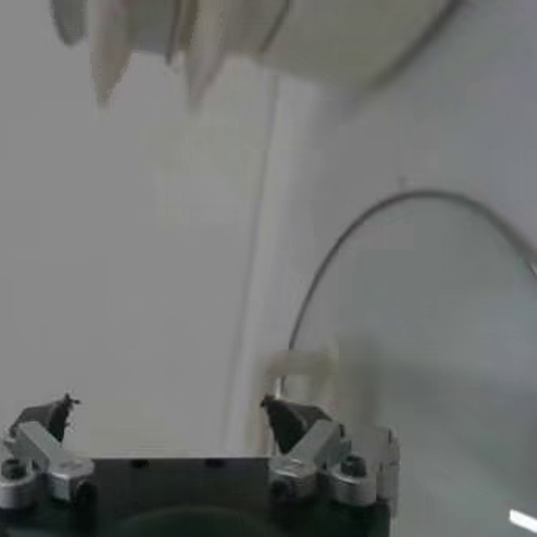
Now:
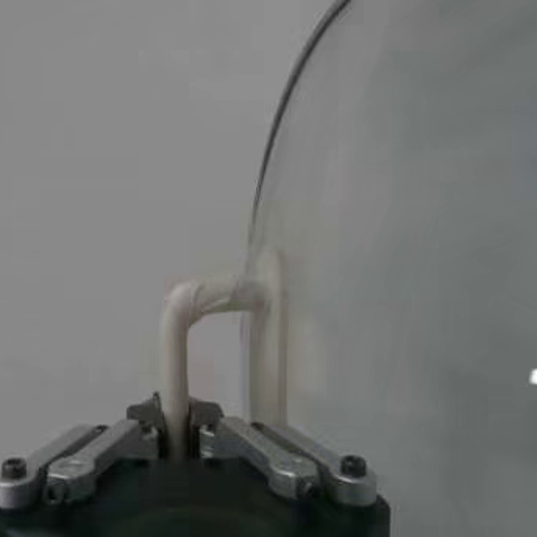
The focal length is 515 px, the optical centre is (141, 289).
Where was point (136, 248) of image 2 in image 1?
[66, 329]
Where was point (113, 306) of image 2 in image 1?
[43, 378]
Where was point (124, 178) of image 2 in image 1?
[59, 270]
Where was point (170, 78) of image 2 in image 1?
[103, 192]
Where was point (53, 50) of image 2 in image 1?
[8, 163]
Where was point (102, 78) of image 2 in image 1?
[47, 188]
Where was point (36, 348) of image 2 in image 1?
out of view
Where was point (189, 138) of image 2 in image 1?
[116, 240]
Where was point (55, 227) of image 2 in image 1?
out of view
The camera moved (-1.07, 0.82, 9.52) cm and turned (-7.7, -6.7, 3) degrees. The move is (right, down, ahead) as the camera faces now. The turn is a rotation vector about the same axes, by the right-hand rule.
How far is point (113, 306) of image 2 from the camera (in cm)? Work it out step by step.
In image 1: (43, 378)
Lens distortion: small
With the camera's turn undone = (43, 378) rotated by (7.7, 6.7, -3) degrees = (108, 310)
Disparity in x = 108 − 113 = -5 px, too small to triangulate
Depth by eye ≈ 51.0 cm
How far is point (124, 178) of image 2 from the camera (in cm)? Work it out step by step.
In image 1: (59, 270)
Lens distortion: small
With the camera's turn undone = (59, 270) rotated by (7.7, 6.7, -3) degrees = (117, 203)
Disparity in y = 203 − 178 = 25 px
Pixels from centre = 203 − 289 = -86 px
Depth = (focal length × move down − pixels from centre × move ahead) ÷ disparity = (515 × 0.82 − (-86) × 9.52) ÷ 25 = (422.3 − (-818.72)) ÷ 25 = 1241.02 ÷ 25 = 49.6 cm
